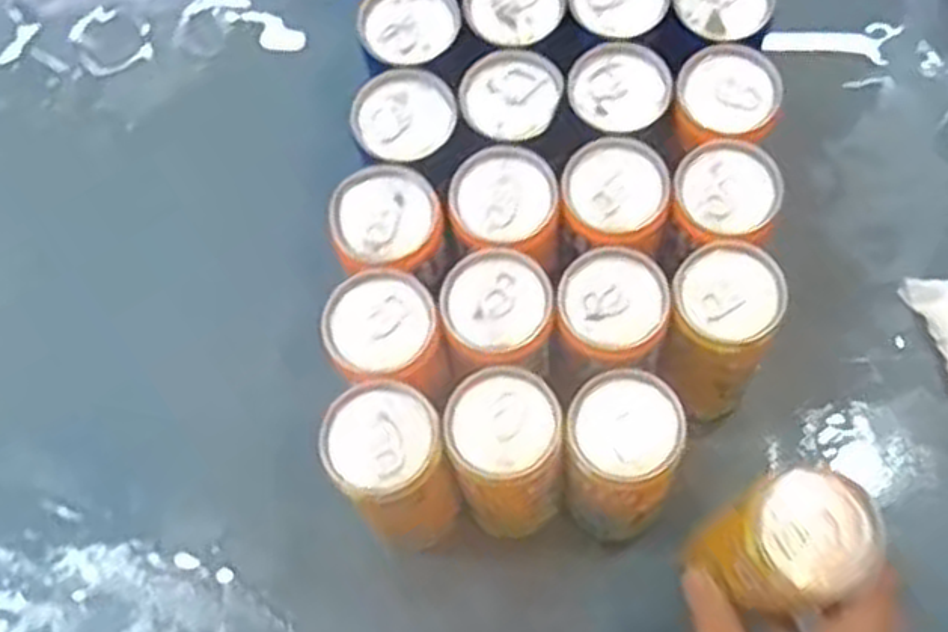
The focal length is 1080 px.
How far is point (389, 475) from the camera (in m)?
0.54
